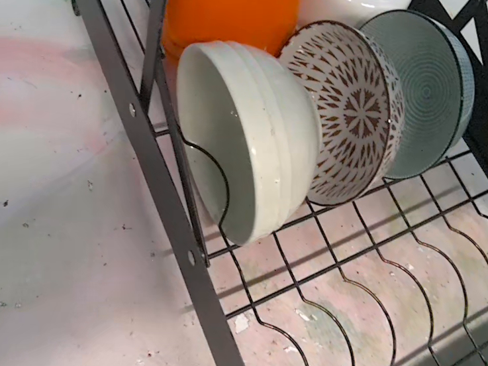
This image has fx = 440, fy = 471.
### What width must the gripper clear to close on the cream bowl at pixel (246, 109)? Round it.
8cm.

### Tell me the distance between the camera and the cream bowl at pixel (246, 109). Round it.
22cm.

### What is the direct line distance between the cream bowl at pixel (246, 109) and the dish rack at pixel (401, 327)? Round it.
20cm.

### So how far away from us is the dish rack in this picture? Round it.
33cm.

